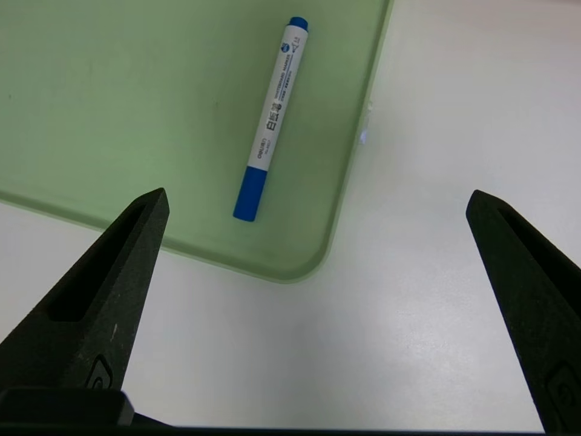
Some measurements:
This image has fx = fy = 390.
[request] depth of the surface at column 93, row 319
Use cm. Leave out the unit.
[reply] 7.2
[request] What is the distance between the camera and the surface at column 385, row 101? Use cm. Leave out the unit.
[reply] 27.7
[request] How far does the camera sit from the surface at column 236, row 315? Use cm. Leave out the unit.
[reply] 30.0
[request] please estimate depth for the surface at column 269, row 288
Use cm. Leave out the unit.
[reply] 29.5
